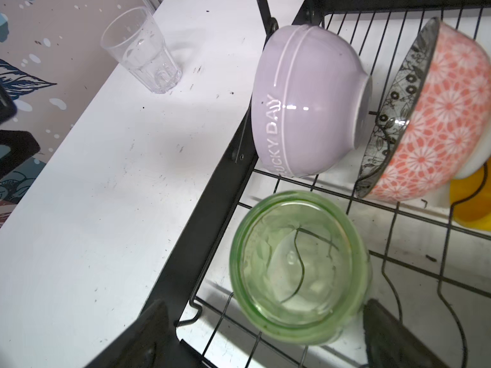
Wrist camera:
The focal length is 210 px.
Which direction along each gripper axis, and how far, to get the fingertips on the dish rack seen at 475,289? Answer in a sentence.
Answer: Shift 15.2 cm right, 4.2 cm down and 4.3 cm forward.
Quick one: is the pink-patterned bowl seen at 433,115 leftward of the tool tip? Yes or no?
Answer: No
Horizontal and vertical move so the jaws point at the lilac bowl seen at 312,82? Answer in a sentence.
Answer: That's 3.1 cm right and 8.2 cm up.
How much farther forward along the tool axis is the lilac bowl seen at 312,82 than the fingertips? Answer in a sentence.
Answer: I'd say 8.6 cm.
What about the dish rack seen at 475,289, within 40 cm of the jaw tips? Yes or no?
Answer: Yes
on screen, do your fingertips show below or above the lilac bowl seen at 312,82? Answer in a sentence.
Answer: In the 2D image, the fingertips are below the lilac bowl seen at 312,82.
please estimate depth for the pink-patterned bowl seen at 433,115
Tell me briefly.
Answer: Looks like 10.6 cm.
